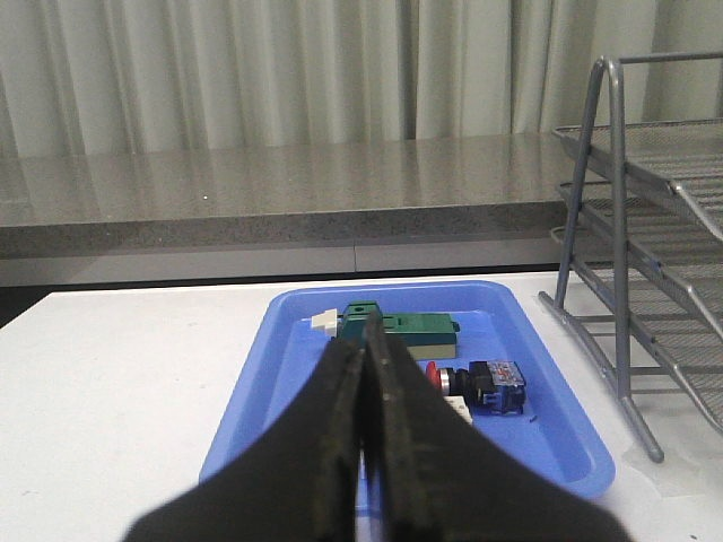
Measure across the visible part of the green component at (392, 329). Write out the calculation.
Real span ≈ 10.9 cm
Edges: (341, 321), (456, 340)
Span in the image = √((456 − 341)² + (340 − 321)²) = 117 px
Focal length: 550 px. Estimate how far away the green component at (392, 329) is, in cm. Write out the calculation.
Depth = focal length × real span ÷ span in the image = 550 × 10.9 ÷ 117 = 51.2 cm
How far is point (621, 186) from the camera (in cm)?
41.8
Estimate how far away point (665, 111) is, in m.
1.20
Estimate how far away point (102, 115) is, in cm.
126.5
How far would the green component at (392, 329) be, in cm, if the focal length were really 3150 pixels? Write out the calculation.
Depth = focal length × real span ÷ span in the image = 3150 × 10.9 ÷ 117 = 293.5 cm
